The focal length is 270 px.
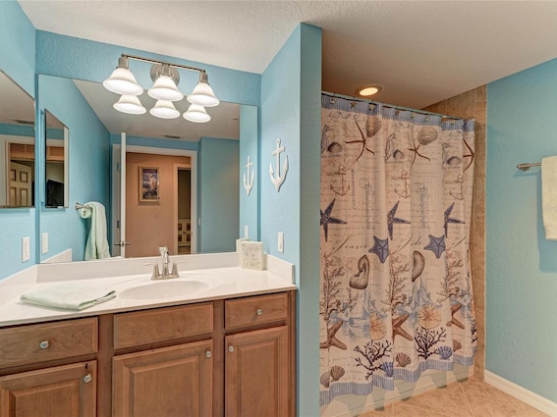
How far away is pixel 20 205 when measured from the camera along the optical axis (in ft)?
3.97

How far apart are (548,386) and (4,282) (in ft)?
10.4

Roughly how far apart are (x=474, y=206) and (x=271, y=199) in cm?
174

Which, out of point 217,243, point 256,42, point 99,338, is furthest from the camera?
point 217,243

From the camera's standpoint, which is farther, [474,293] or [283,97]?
[474,293]

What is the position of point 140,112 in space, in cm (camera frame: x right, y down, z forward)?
(-88, -62, 168)

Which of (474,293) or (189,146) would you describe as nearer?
(189,146)

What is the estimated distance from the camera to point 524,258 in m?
1.99

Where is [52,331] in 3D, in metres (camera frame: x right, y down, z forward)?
(-0.88, 0.48, 1.01)

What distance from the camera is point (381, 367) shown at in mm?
1793

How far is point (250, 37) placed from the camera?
153 centimetres

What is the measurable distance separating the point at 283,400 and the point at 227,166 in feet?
4.90

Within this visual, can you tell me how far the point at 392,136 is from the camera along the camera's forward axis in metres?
1.89

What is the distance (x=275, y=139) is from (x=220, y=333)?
3.77 ft

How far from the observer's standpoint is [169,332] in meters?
1.20

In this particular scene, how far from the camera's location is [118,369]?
111cm

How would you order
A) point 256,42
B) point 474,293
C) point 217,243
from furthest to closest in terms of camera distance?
point 474,293 > point 217,243 > point 256,42

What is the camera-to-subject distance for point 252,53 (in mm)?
1684

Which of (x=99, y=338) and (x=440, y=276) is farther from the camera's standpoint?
(x=440, y=276)

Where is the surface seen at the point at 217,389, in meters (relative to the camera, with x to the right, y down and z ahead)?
(-0.30, 0.88, 1.29)

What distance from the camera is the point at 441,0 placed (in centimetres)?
131

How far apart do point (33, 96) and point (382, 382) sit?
2699 mm

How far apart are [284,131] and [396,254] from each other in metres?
1.12
